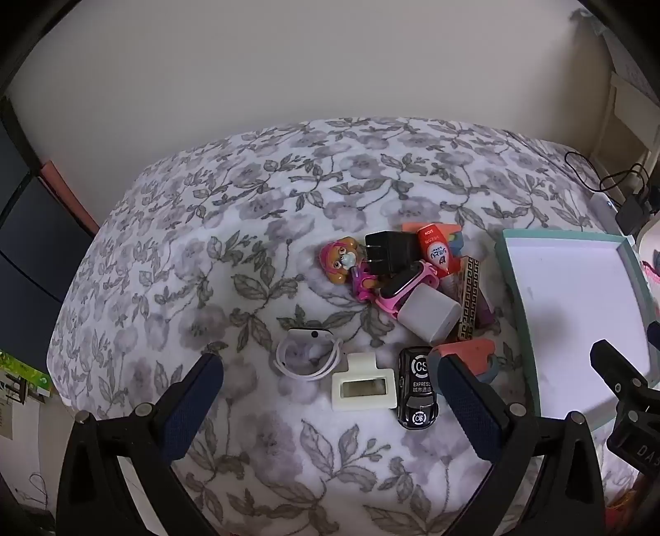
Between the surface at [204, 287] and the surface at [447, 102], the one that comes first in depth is the surface at [204, 287].
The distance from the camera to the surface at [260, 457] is 185mm.
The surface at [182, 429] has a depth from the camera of 66mm.
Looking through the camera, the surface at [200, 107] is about 469mm away.
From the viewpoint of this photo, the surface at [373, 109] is 434mm away.
